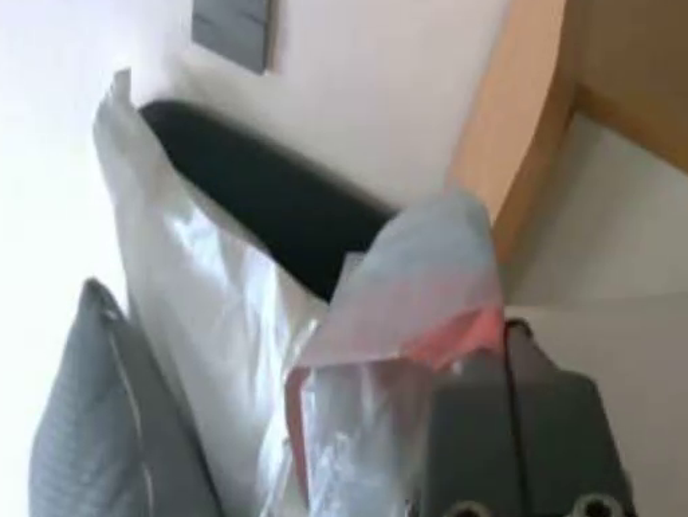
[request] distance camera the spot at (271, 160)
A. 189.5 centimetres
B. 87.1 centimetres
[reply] B. 87.1 centimetres
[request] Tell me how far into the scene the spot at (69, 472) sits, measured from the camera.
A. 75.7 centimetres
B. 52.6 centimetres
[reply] A. 75.7 centimetres
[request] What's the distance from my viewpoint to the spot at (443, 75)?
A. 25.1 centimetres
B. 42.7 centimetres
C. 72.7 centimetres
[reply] C. 72.7 centimetres
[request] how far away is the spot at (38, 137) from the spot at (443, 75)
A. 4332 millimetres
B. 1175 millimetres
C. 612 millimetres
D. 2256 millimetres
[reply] C. 612 millimetres
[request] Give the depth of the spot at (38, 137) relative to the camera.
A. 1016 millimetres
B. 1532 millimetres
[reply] A. 1016 millimetres
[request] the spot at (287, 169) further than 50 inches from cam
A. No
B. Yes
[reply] A. No
